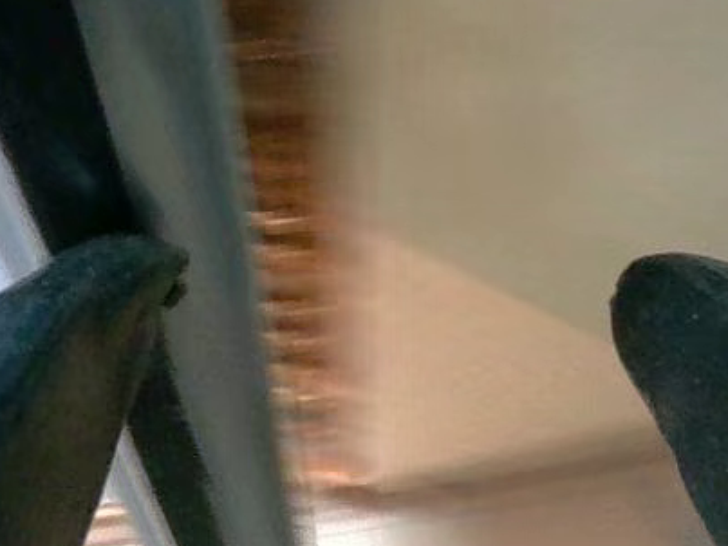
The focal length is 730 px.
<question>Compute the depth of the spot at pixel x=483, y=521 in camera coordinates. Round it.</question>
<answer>About 90 centimetres from the camera.</answer>
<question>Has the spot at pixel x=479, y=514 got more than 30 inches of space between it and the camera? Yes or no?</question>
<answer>yes</answer>
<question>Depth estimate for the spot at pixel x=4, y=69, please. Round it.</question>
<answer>That's 8 centimetres.</answer>
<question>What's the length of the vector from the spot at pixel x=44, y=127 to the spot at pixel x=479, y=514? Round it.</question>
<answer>Around 89 centimetres.</answer>
